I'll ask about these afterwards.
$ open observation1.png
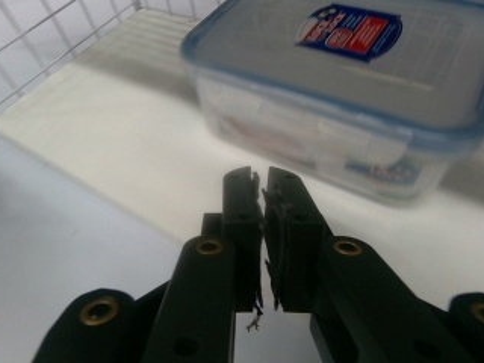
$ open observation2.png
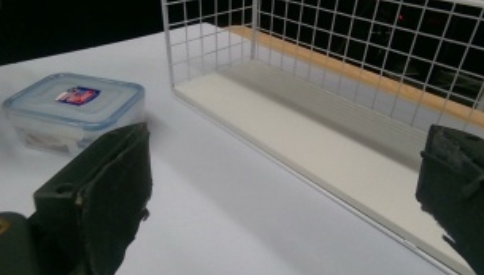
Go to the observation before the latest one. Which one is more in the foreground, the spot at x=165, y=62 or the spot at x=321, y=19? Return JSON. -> {"answer": "spot at x=321, y=19"}
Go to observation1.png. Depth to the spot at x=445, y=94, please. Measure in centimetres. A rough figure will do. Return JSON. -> {"answer_cm": 11}
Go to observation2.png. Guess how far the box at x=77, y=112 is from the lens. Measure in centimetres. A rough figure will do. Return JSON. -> {"answer_cm": 34}
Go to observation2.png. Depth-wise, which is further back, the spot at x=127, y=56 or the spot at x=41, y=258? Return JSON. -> {"answer": "spot at x=127, y=56"}
